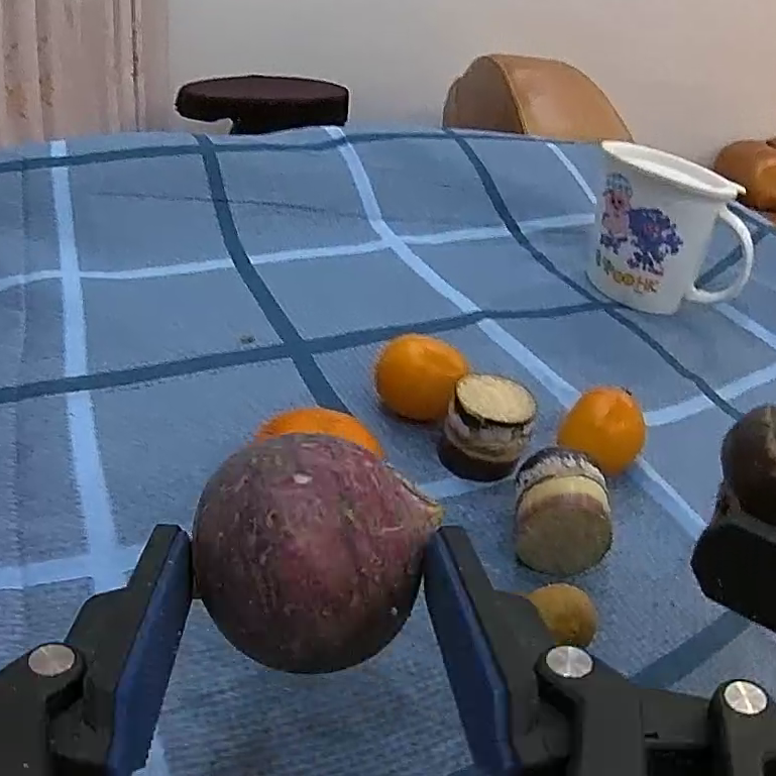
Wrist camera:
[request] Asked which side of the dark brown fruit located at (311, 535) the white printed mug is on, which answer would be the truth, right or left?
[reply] right
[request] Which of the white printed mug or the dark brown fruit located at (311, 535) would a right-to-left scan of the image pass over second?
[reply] the dark brown fruit
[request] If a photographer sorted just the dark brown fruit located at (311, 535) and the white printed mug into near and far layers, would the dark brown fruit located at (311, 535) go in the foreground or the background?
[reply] the foreground
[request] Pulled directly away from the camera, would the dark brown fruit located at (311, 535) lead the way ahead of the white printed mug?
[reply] no
